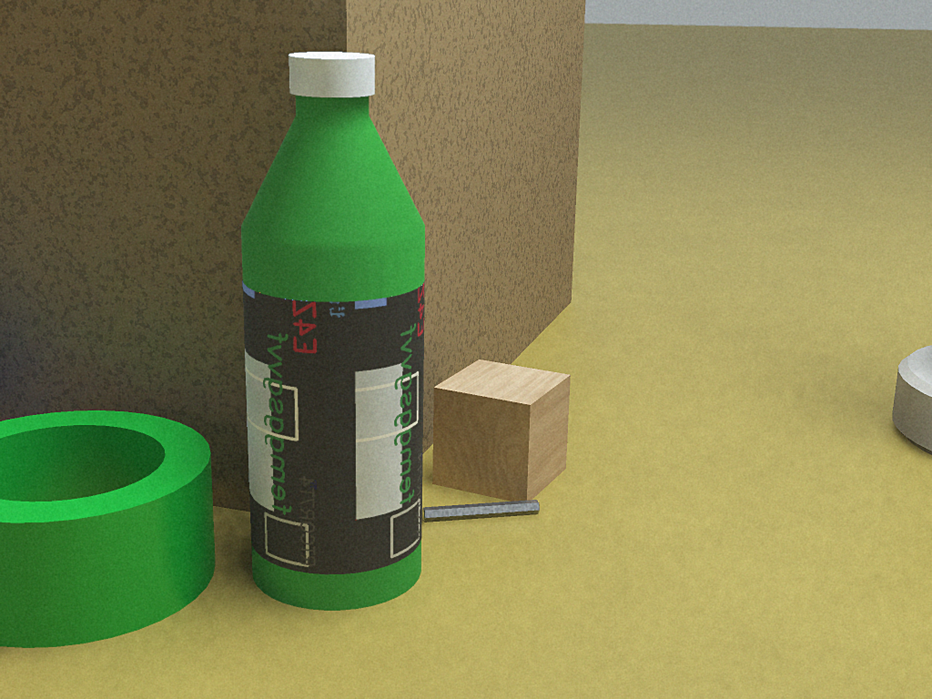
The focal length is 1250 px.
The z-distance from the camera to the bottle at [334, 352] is 43.8 cm.
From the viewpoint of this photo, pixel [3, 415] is 57.8 cm away.
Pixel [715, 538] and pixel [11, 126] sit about 34.7 cm from each other.
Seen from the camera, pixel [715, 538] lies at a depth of 53.4 cm.
